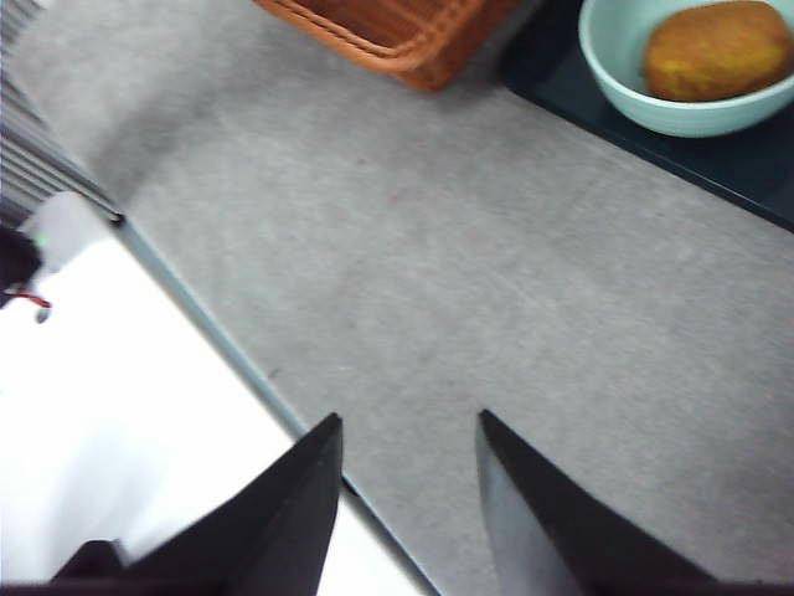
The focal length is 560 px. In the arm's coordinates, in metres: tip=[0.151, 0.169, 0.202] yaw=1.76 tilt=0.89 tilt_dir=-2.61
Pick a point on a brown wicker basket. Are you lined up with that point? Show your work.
Brown wicker basket: at (419, 42)
Going straight down, the gripper lands at: (545, 507)
Offset right in the image ≈ -0.034 m
Offset up in the image ≈ 0.247 m
Image right, in the arm's axes = (cos(yaw), sin(yaw)) = (cos(1.76), sin(1.76)) = (-0.188, 0.982)
Image up, in the arm's axes = (-sin(yaw), cos(yaw)) = (-0.982, -0.188)
Move = offset right × image right + offset up × image up = -0.034 × (-0.188, 0.982) + 0.247 × (-0.982, -0.188) = (-0.236, -0.080) m
New position = tip + move = (0.151, 0.169) + (-0.236, -0.080) = (-0.085, 0.089) m
Length of the move = √((-0.236)² + (-0.080)²) = 0.249 m
Lined up (within 0.02 m)? 0.249 ≥ 0.02, so no
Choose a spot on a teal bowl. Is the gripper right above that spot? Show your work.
Teal bowl: at (615, 27)
Going straight down, the gripper lands at: (545, 507)
Offset right in the image ≈ 0.072 m
Offset up in the image ≈ 0.246 m
Image right, in the arm's axes = (cos(yaw), sin(yaw)) = (cos(1.76), sin(1.76)) = (-0.188, 0.982)
Image up, in the arm's axes = (-sin(yaw), cos(yaw)) = (-0.982, -0.188)
Move = offset right × image right + offset up × image up = 0.072 × (-0.188, 0.982) + 0.246 × (-0.982, -0.188) = (-0.255, 0.024) m
New position = tip + move = (0.151, 0.169) + (-0.255, 0.024) = (-0.104, 0.193) m
Length of the move = √((-0.255)² + 0.024²) = 0.256 m
Lined up (within 0.02 m)? 0.256 ≥ 0.02, so no
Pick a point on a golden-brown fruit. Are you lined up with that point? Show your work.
Golden-brown fruit: at (721, 50)
Going straight down, the gripper lands at: (545, 507)
Offset right in the image ≈ 0.114 m
Offset up in the image ≈ 0.204 m
Image right, in the arm's axes = (cos(yaw), sin(yaw)) = (cos(1.76), sin(1.76)) = (-0.188, 0.982)
Image up, in the arm's axes = (-sin(yaw), cos(yaw)) = (-0.982, -0.188)
Move = offset right × image right + offset up × image up = 0.114 × (-0.188, 0.982) + 0.204 × (-0.982, -0.188) = (-0.222, 0.074) m
New position = tip + move = (0.151, 0.169) + (-0.222, 0.074) = (-0.071, 0.243) m
Length of the move = √((-0.222)² + 0.074²) = 0.234 m
Lined up (within 0.02 m)? 0.234 ≥ 0.02, so no
